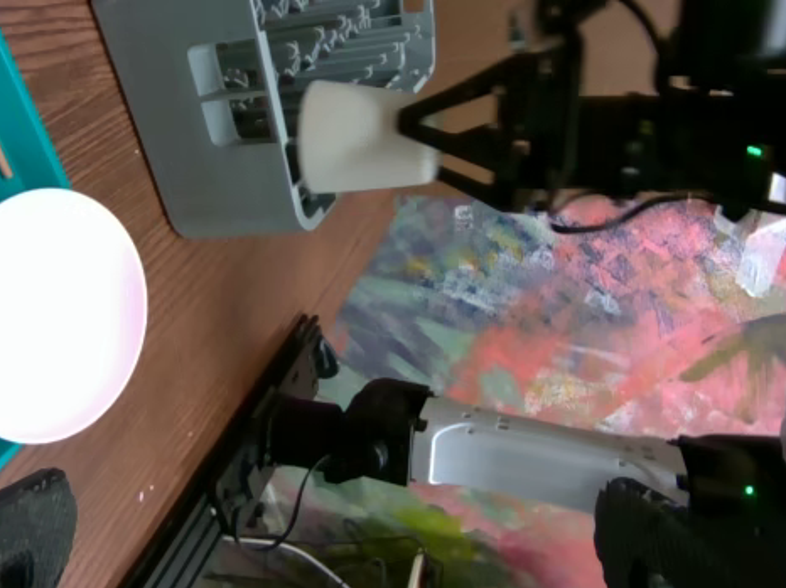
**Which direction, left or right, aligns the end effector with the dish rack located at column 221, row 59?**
Left.

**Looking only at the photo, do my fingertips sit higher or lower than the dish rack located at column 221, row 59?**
Lower.

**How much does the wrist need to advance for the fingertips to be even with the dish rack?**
Around 11.2 inches.

